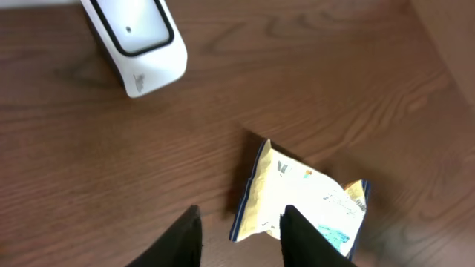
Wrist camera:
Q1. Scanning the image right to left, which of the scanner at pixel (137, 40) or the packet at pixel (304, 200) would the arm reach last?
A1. the scanner

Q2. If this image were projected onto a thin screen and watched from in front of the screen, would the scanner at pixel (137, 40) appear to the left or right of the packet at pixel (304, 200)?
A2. left

